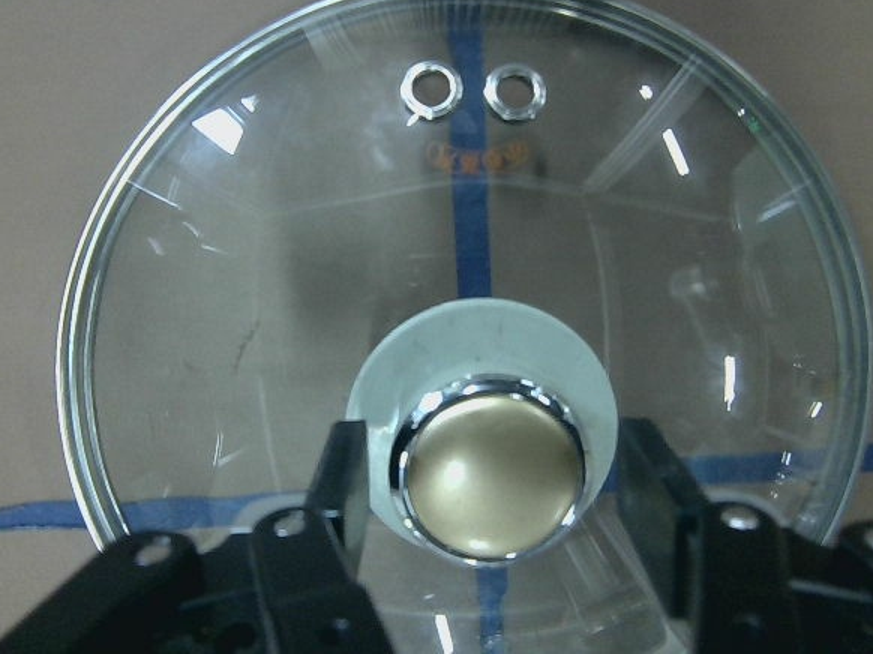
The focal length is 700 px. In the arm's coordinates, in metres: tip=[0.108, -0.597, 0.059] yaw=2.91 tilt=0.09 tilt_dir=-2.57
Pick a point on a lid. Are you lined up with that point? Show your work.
Lid: pixel (420, 144)
Going straight down, the gripper lands at: (494, 461)
Error right in the picture ≈ -0.015 m
Error up in the picture ≈ 0.074 m
Picture right, in the arm's axes = (cos(yaw), sin(yaw)) = (cos(2.91), sin(2.91)) = (-0.973, 0.230)
Picture up, in the arm's axes = (-sin(yaw), cos(yaw)) = (-0.230, -0.973)
Move = error right × picture right + error up × picture up = -0.015 × (-0.973, 0.230) + 0.074 × (-0.230, -0.973) = (-0.002, -0.075) m
New position = tip + move = (0.108, -0.597) + (-0.002, -0.075) = (0.106, -0.672) m
Length of the move = √((-0.002)² + (-0.075)²) = 0.075 m
Lined up (within 0.02 m)? 0.075 ≥ 0.02, so no
